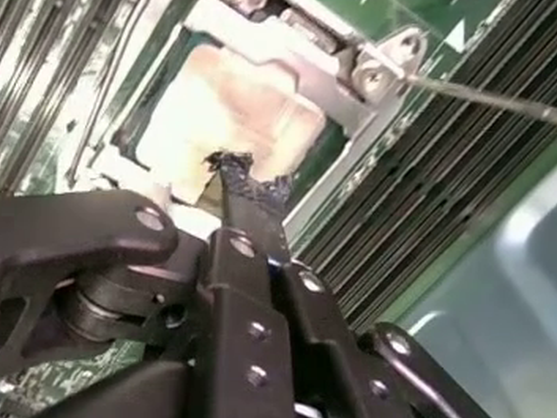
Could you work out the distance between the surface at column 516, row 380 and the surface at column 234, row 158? 9.8 cm.
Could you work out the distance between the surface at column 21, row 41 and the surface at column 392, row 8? 9.8 cm.
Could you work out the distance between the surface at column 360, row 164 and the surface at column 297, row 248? 3.3 cm.
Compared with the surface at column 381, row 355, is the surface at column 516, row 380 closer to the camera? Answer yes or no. No.
